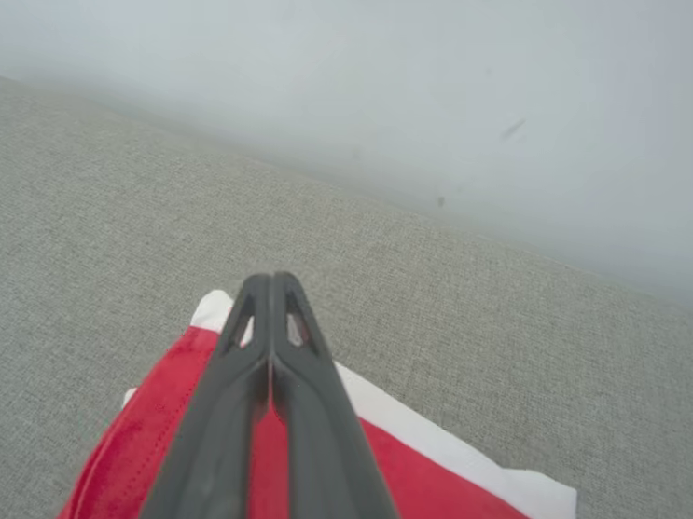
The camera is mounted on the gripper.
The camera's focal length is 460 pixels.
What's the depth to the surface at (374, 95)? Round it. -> The depth is 0.40m.
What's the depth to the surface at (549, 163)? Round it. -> The depth is 0.39m.
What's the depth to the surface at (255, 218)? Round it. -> The depth is 0.27m.
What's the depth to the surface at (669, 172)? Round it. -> The depth is 0.36m.
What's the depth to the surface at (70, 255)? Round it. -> The depth is 0.23m.
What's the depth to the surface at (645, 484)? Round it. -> The depth is 0.19m.
